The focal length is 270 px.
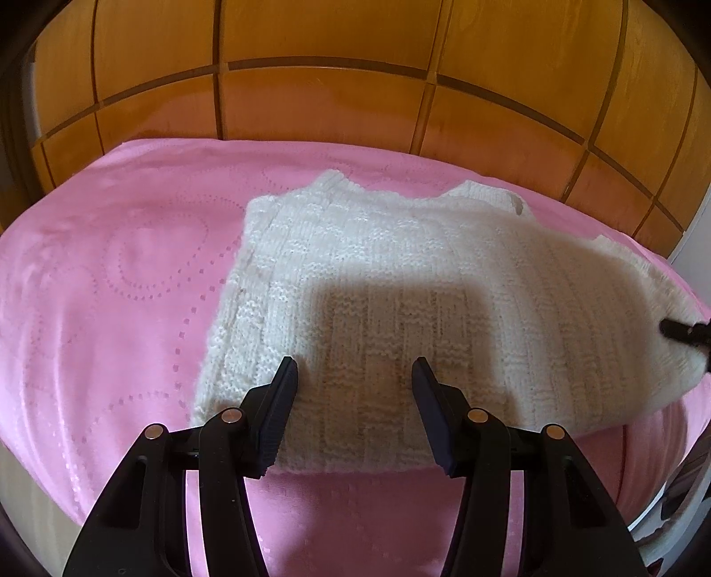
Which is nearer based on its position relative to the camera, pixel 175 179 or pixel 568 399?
pixel 568 399

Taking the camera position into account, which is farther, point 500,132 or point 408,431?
point 500,132

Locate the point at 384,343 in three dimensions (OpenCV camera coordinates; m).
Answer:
(0.014, 0.023, 0.137)

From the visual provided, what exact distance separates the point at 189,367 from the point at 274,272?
0.080m

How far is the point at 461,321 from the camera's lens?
0.482 ft

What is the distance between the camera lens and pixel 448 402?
8.6cm

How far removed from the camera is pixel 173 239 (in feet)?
0.688

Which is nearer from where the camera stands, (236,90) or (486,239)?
(486,239)

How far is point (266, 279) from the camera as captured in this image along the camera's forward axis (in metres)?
0.157

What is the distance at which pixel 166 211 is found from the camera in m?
0.242

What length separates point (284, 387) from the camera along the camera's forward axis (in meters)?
0.098

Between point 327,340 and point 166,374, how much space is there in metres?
0.104

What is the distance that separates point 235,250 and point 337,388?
14.7 centimetres

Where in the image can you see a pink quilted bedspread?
(111, 289)

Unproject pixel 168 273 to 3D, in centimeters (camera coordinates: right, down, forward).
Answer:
(-15.2, -2.0, 18.4)

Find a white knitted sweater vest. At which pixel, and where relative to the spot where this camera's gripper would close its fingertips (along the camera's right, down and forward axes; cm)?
[422, 302], offset (3.8, -3.2, 2.2)

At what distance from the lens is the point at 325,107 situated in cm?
40.8

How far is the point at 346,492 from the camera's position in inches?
4.35

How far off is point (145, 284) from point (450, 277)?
23.2cm
